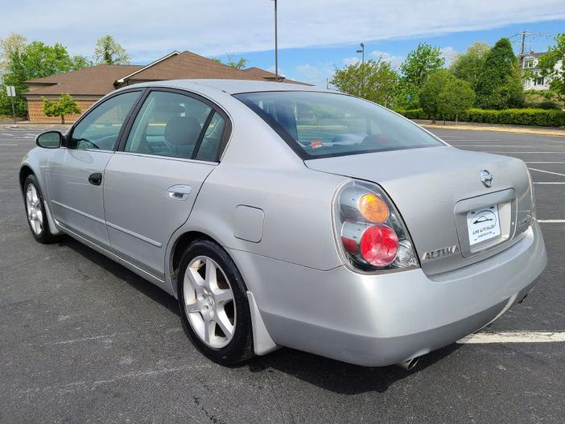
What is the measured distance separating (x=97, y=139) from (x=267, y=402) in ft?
8.26

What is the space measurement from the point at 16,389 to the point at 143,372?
62 centimetres

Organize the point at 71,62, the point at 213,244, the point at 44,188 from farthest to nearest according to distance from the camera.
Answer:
the point at 71,62 → the point at 44,188 → the point at 213,244

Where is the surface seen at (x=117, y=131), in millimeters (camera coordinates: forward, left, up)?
(3514, 1222, 594)

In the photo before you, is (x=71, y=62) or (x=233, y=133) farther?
(x=71, y=62)

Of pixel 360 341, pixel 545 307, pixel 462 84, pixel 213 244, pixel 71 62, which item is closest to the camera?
pixel 360 341

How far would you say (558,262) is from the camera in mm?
4339

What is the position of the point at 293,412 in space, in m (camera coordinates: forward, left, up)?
(2.22, -0.05, -0.95)

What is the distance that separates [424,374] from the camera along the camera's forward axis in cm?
253

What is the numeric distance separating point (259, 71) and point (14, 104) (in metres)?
31.0

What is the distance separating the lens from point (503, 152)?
16140 mm

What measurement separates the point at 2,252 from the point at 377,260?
13.7 ft

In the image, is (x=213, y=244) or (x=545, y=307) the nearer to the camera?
(x=213, y=244)

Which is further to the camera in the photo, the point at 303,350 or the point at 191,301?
the point at 191,301

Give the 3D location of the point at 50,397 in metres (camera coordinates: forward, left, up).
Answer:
(2.33, 1.15, -0.92)

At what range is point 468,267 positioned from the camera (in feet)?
7.34

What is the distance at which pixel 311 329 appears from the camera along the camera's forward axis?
209 cm

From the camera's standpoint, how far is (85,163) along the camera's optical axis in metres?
3.65

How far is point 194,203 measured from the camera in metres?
2.57

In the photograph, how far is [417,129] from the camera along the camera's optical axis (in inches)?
127

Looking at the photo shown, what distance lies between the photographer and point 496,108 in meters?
51.5

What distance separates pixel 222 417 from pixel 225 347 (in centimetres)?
40

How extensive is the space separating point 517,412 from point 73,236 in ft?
11.8
